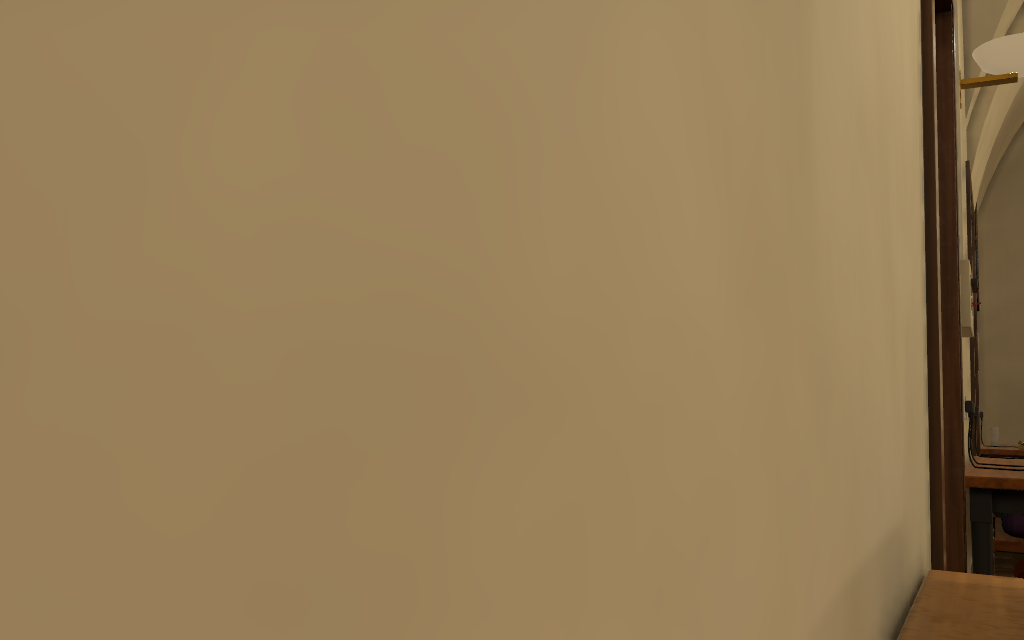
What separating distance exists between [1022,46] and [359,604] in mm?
3756

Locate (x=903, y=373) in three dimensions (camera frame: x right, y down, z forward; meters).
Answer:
(0.460, 0.063, 1.061)

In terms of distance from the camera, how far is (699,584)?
12.49 inches

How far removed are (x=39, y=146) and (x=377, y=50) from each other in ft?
0.226

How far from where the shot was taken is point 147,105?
0.113 metres

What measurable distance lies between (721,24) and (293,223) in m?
0.274

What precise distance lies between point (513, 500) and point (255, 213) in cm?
9.4

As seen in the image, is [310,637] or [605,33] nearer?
[310,637]

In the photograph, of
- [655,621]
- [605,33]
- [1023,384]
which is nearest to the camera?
[605,33]

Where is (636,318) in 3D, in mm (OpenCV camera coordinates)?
(37, 0, 267)

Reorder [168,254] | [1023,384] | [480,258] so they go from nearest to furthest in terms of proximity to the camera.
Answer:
[168,254], [480,258], [1023,384]

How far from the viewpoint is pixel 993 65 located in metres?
3.351

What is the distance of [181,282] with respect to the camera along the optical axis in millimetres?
117

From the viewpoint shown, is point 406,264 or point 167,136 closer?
point 167,136

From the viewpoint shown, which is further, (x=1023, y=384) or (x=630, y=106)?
(x=1023, y=384)

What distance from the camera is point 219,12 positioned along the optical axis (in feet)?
0.407

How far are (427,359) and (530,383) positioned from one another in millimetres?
43

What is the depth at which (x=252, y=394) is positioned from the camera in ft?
0.420

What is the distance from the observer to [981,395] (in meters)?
6.712

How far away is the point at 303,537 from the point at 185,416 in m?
0.030

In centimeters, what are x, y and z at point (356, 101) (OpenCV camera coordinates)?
(-2.6, -3.7, 15.1)

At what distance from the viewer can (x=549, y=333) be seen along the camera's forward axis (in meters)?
0.214

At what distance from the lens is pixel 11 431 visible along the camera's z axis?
0.097m
